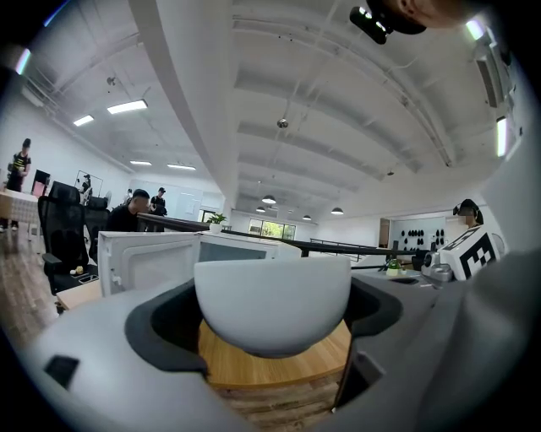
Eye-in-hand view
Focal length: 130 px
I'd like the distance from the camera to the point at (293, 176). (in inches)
191.4 inches.
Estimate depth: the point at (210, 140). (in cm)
About 177.0 centimeters.
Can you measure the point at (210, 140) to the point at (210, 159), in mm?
350 millimeters or so.
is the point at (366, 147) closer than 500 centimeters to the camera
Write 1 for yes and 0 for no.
1
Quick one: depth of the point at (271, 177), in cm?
It's about 510.3 centimeters away.
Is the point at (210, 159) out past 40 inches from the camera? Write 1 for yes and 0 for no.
1
